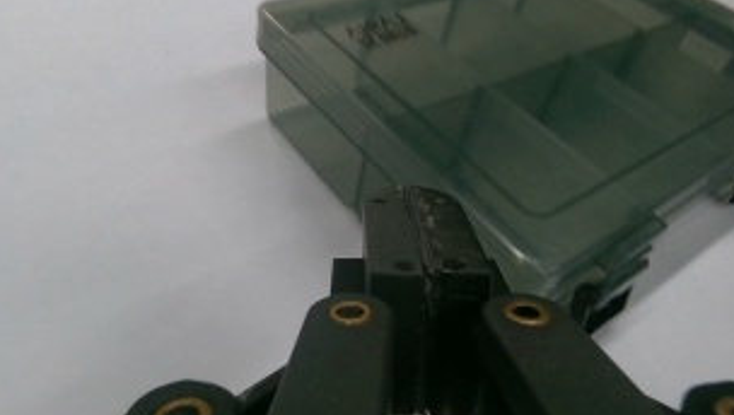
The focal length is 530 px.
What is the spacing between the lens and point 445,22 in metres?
0.211

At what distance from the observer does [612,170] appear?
0.493 ft

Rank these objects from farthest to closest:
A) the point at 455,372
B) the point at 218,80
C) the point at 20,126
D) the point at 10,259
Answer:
the point at 218,80, the point at 20,126, the point at 10,259, the point at 455,372

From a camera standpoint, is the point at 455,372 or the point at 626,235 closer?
the point at 455,372

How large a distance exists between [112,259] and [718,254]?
0.709 feet

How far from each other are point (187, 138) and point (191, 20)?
88 millimetres

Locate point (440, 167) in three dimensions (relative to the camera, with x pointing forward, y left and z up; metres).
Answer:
(0.140, -0.019, 0.010)

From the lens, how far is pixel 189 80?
22.4cm

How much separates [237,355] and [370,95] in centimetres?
8.5

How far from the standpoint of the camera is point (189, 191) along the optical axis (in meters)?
0.182

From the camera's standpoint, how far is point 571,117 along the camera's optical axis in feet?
0.685

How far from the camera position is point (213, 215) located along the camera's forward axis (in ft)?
0.579

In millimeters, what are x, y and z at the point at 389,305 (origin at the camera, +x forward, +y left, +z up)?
(74, -3, -14)

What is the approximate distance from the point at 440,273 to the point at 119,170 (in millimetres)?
149

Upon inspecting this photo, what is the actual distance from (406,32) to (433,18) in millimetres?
28

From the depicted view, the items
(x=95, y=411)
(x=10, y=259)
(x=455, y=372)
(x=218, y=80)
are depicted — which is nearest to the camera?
(x=455, y=372)

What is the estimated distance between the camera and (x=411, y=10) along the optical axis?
0.210 metres

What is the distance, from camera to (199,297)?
0.155m

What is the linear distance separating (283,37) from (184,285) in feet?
0.283

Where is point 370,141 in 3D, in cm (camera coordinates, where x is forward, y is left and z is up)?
(15.4, -0.1, 1.9)

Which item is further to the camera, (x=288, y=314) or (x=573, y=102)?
(x=573, y=102)

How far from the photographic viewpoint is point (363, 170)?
16.6 centimetres

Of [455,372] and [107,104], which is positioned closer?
[455,372]
